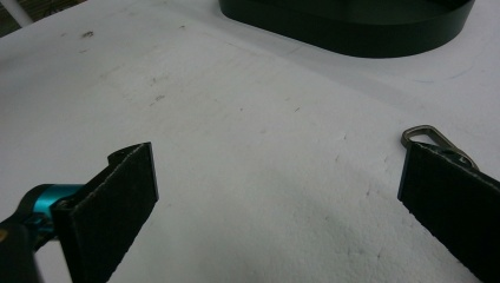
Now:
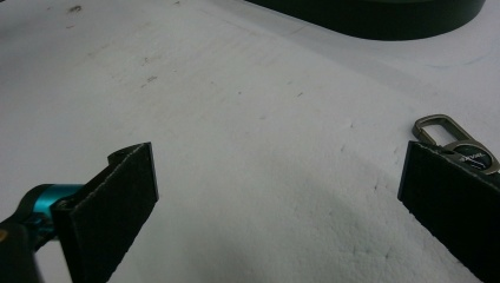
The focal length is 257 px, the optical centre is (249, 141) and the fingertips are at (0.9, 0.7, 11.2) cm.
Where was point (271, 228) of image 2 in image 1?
[272, 232]
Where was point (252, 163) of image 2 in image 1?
[254, 173]
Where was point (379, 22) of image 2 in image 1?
[368, 42]
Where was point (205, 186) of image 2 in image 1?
[211, 196]
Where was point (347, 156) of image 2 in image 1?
[341, 165]
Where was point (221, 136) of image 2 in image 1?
[224, 149]
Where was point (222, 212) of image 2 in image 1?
[226, 219]
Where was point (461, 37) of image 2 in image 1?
[445, 54]
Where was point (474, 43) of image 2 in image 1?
[457, 59]
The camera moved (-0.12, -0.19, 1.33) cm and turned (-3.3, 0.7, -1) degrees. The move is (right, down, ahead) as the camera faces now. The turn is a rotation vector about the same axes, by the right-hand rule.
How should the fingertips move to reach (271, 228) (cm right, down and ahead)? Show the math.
In image 1: (272, 232)
Lens distortion: small
Without the rotation = (272, 232) rotated by (3.3, -0.7, 1) degrees = (267, 216)
Disparity in y = 216 - 228 = -12 px
Pixels from centre = 216 - 141 = 75 px
Depth = (focal length * move down - pixels from centre * move ahead) / disparity = (257 * (-0.19) - 75 * 1.33) / (-12) = (-48.83 - 99.75) / (-12) = -148.58 / (-12) = 12.4 cm
Right of the camera = (x - centre x) * depth / focal length = (271 - 249) * 12.4 / 257 = 1.1 cm
Down from the camera = (y - centre y) * depth / focal length = (228 - 141) * 12.4 / 257 = 4.2 cm
From the fingertips = (right, down, depth) - fingertips = (1.1, 4.2, 12.4) - (0.9, 0.7, 11.2) = (0.2, 3.5, 1.2) cm
Between the fingers? no
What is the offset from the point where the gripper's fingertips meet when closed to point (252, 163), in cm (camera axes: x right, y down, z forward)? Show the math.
In image 1: (254, 173)
Lens distortion: small
Without the rotation = (254, 173) rotated by (3.3, -0.7, 1) degrees = (250, 158)
Disparity in y = 158 - 163 = -5 px, too small to triangulate
Depth ~ 15.1 cm
Right of the camera = (x - centre x) * depth / focal length = (252 - 249) * 15.1 / 257 = 0.2 cm
Down from the camera = (y - centre y) * depth / focal length = (163 - 141) * 15.1 / 257 = 1.3 cm
From the fingertips = (right, down, depth) - fingertips = (0.2, 1.3, 15.1) - (0.9, 0.7, 11.2) = (-0.7, 0.6, 3.9) cm
Between the fingers? no
